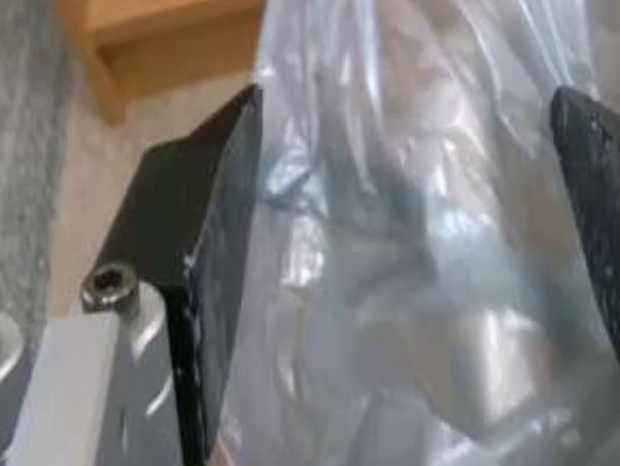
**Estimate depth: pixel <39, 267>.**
About 46.0 centimetres from the camera.

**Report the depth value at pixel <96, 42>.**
I'd say 45.7 centimetres.

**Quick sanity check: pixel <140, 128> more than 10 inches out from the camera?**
yep

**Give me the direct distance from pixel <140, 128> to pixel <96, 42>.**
I'd say 5.8 centimetres.

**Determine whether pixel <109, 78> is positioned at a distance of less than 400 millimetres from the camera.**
nope

